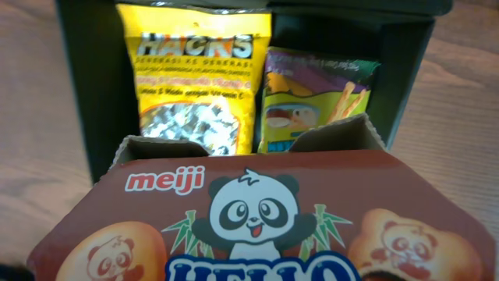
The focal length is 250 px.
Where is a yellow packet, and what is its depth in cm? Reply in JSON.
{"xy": [196, 48], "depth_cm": 18.8}
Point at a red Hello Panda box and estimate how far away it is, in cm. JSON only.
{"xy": [328, 214], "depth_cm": 6.9}
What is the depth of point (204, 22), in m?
0.182
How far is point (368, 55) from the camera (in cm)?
17.4
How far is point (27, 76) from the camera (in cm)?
25.5
